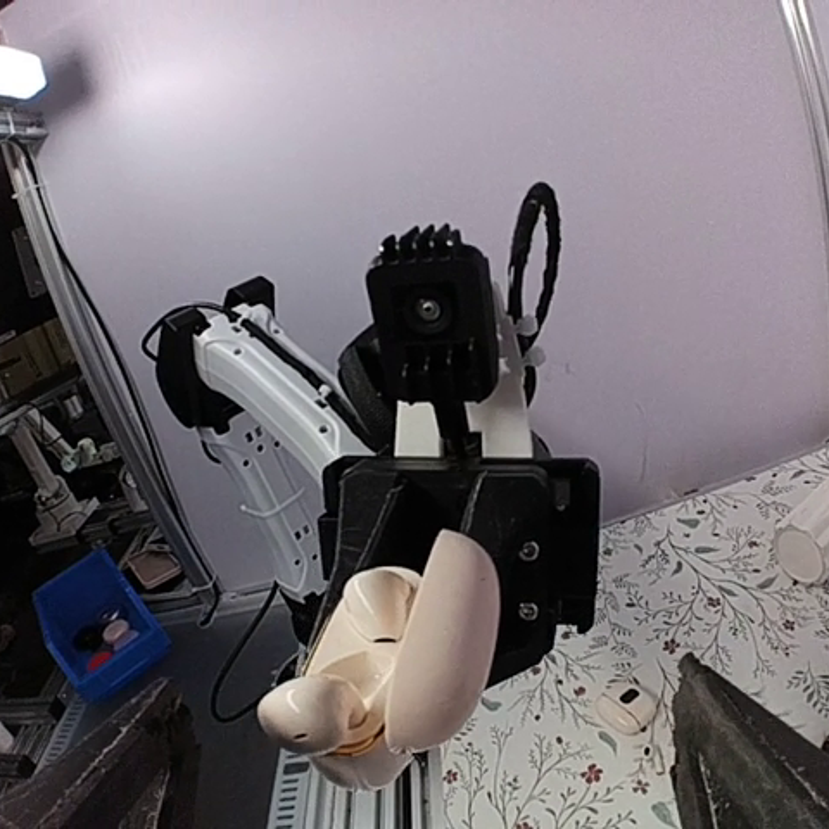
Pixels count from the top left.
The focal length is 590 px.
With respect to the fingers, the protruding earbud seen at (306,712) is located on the left.
